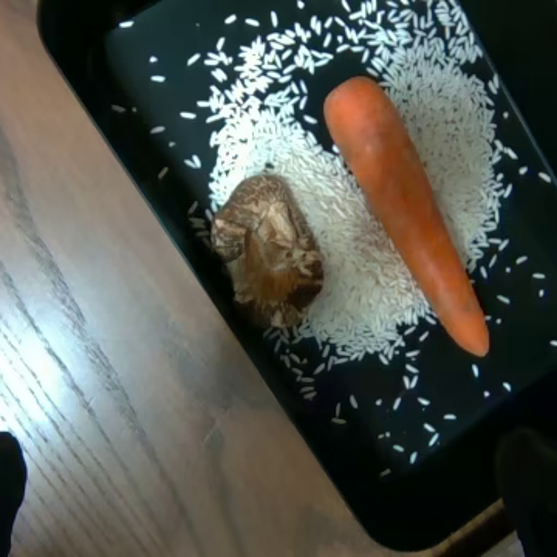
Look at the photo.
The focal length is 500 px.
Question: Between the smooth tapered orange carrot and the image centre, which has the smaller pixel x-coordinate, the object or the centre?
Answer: The centre

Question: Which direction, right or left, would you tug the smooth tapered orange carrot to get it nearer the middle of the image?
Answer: Left

